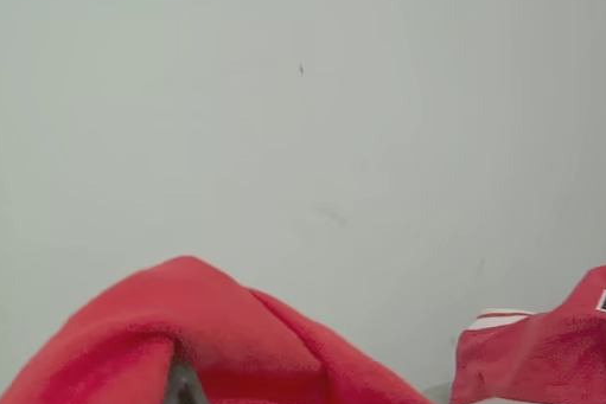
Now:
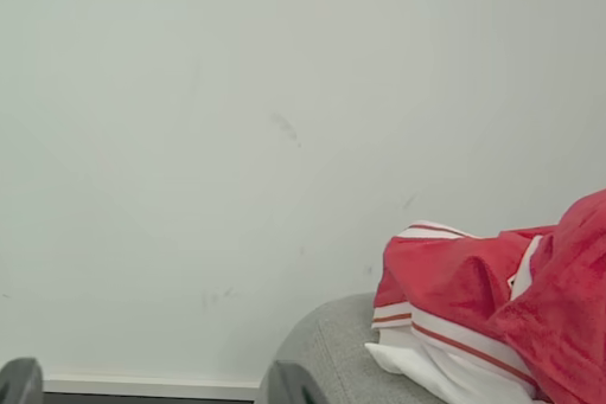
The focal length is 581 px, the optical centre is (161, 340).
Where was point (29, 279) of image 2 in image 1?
hidden
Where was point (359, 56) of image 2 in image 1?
[394, 140]
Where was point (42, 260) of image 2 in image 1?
hidden
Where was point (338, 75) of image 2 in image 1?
[376, 161]
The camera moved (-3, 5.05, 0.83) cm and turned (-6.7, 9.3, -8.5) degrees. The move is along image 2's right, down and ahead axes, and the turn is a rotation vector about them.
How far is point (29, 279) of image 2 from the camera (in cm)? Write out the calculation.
In image 1: hidden, so can't triangulate
Estimated depth ≈ 78.2 cm
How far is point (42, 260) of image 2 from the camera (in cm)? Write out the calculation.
In image 1: hidden, so can't triangulate
Estimated depth ≈ 76.6 cm
